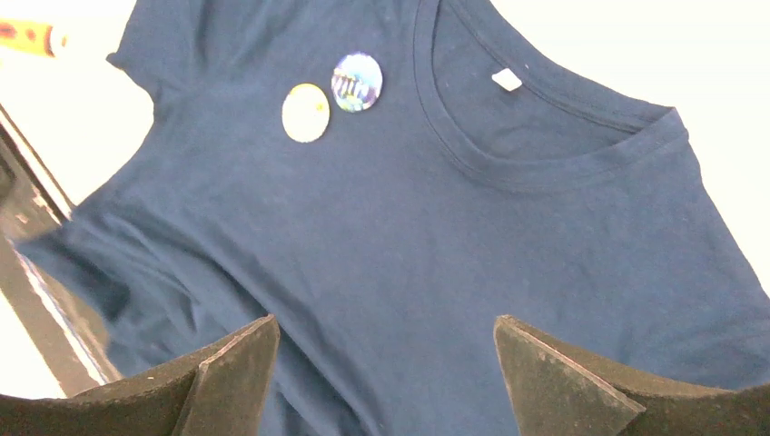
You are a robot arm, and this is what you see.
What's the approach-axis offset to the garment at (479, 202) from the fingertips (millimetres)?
133
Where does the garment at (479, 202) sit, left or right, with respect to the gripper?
right
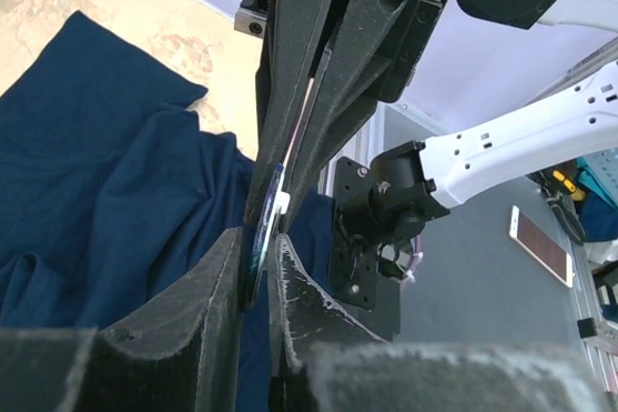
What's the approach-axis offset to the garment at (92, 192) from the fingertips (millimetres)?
196
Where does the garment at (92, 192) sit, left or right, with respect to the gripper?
left
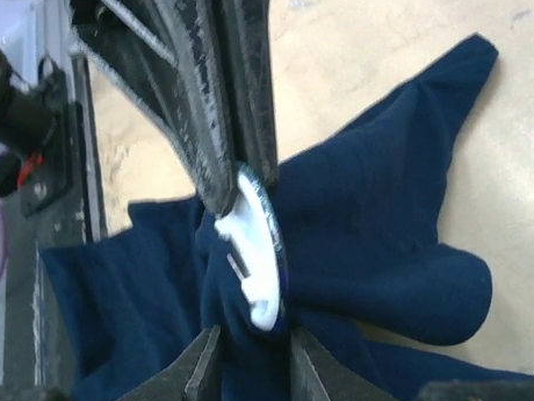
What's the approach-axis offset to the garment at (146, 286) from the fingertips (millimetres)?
168
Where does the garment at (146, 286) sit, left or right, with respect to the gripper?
left
